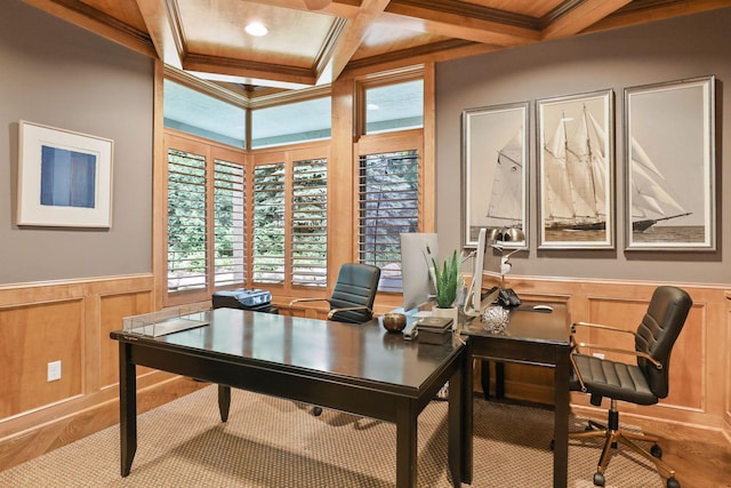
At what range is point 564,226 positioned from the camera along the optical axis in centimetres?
313

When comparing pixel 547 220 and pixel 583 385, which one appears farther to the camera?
pixel 547 220

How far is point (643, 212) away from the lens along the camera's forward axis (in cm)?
291

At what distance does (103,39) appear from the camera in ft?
10.3

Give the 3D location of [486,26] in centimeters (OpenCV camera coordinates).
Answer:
(90, -163, 303)

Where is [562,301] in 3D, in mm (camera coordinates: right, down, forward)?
(1530, 444, 3135)

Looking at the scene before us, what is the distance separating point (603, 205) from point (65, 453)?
398 centimetres

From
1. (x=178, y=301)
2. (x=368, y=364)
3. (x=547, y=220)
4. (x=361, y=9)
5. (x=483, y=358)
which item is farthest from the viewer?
(x=178, y=301)

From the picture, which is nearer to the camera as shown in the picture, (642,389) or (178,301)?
(642,389)

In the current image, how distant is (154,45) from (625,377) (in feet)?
13.5

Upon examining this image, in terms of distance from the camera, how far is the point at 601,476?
7.11ft

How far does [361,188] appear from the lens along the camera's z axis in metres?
3.93

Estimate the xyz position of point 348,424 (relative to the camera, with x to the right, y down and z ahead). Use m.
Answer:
(-0.12, 1.28, 2.86)

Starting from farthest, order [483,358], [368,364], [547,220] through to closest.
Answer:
[547,220], [483,358], [368,364]

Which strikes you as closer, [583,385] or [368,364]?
[368,364]

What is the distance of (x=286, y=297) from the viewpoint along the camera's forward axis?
4289mm

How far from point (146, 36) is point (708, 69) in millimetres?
4274

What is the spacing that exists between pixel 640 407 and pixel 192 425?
323cm

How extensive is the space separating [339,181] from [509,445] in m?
2.65

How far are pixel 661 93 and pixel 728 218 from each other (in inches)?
38.3

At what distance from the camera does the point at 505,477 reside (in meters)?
2.23

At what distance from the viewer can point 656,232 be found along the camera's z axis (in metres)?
2.88

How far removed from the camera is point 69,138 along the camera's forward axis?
2908 mm
